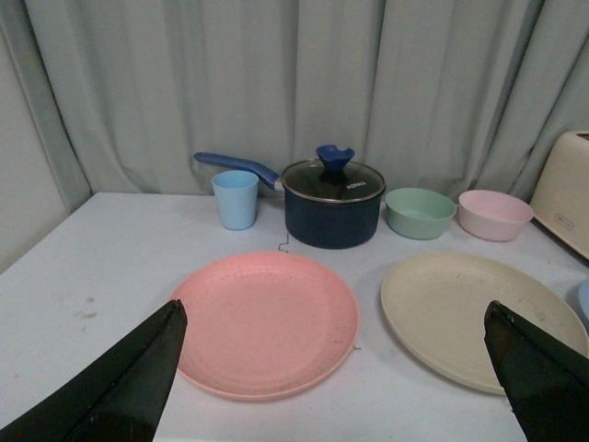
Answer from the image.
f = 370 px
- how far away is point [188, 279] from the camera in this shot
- 47 centimeters
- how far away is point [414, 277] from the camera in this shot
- 51 centimeters
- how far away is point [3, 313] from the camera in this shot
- 46 centimeters
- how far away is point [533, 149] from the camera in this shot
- 65 centimeters
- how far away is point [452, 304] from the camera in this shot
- 47 centimeters
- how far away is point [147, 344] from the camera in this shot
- 8 centimeters
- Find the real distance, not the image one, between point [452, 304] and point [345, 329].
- 16 centimeters
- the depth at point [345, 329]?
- 42 centimeters
